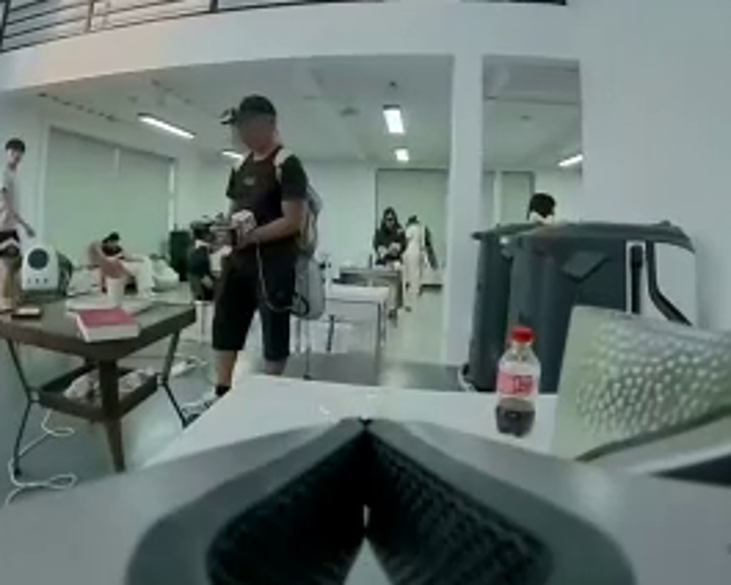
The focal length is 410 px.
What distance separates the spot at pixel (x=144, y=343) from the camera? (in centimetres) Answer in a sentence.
In this image, the depth of the spot at pixel (x=144, y=343) is roughly 133.3 centimetres.

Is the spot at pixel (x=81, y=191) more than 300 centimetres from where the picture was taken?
yes

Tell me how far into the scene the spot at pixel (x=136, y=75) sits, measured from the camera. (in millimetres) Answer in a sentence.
The distance from the camera to the spot at pixel (x=136, y=75) is 3171 millimetres.

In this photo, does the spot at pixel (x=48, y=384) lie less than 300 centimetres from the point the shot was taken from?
yes

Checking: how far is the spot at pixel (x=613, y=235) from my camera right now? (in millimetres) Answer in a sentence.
The range from the camera to the spot at pixel (x=613, y=235) is 1300 millimetres.

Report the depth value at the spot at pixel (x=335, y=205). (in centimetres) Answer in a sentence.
The spot at pixel (x=335, y=205) lies at roughly 565.5 centimetres from the camera.

